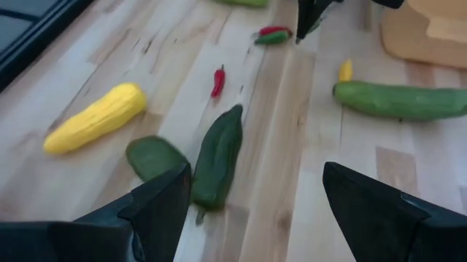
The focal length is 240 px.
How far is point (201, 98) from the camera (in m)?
0.318
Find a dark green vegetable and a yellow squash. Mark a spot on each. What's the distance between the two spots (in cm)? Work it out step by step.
Dark green vegetable: pixel (220, 156), depth ≈ 24.6 cm
Yellow squash: pixel (95, 117), depth ≈ 26.1 cm
Offset across the image ≈ 14.5 cm
Depth offset = 26.1 − 24.6 = 1.5 cm
Straight-line distance = √(offset across the image² + depth offset²) = √(14.5² + 1.5²) = 14.6 cm
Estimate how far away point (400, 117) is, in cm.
29.0
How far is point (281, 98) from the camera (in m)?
0.322
